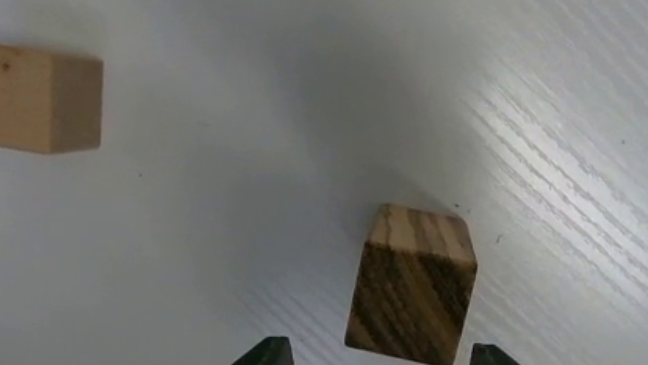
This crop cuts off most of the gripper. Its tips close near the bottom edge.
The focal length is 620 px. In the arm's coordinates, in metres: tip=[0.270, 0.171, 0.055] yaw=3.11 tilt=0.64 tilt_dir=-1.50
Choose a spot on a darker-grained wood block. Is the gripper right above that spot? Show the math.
Darker-grained wood block: at (418, 260)
Where the gripper would land: (377, 347)
Error right in the picture ≈ 0.010 m
Error up in the picture ≈ 0.022 m
Picture right, in the arm's axes = (cos(yaw), sin(yaw)) = (cos(3.11), sin(3.11)) = (-1.000, 0.032)
Picture up, in the arm's axes = (-sin(yaw), cos(yaw)) = (-0.032, -1.000)
Move = error right * picture right + error up * picture up = 0.010 * (-1.000, 0.032) + 0.022 * (-0.032, -1.000) = (-0.011, -0.022) m
New position = tip + move = (0.270, 0.171) + (-0.011, -0.022) = (0.259, 0.149) m
Distance to move = sqrt((-0.011)^2 + (-0.022)^2) = 0.025 m
Lined up (within 0.02 m)? 0.025 >= 0.02, so no
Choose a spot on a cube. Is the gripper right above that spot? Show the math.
Cube: at (25, 99)
Where the gripper would land: (377, 347)
Error right in the picture ≈ -0.106 m
Error up in the picture ≈ 0.062 m
Picture right, in the arm's axes = (cos(yaw), sin(yaw)) = (cos(3.11), sin(3.11)) = (-1.000, 0.032)
Picture up, in the arm's axes = (-sin(yaw), cos(yaw)) = (-0.032, -1.000)
Move = error right * picture right + error up * picture up = -0.106 * (-1.000, 0.032) + 0.062 * (-0.032, -1.000) = (0.104, -0.065) m
New position = tip + move = (0.270, 0.171) + (0.104, -0.065) = (0.374, 0.106) m
Distance to move = sqrt(0.104^2 + (-0.065)^2) = 0.123 m
Lined up (within 0.02 m)? 0.123 >= 0.02, so no
